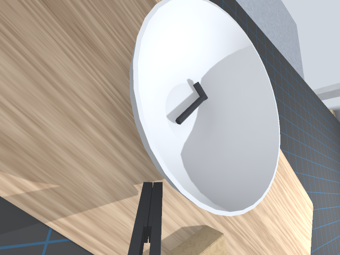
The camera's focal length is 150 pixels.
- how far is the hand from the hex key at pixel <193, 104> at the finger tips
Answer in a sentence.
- From the end effector fingertips to the hex key at pixel <193, 104> it is 10.5 cm.
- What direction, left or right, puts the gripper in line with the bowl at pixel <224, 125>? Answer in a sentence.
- The bowl at pixel <224, 125> is positioned to the gripper's right.
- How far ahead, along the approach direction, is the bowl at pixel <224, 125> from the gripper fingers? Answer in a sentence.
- Projected onto the approach axis, the distance from the fingertips to the bowl at pixel <224, 125> comes to 9.0 cm.
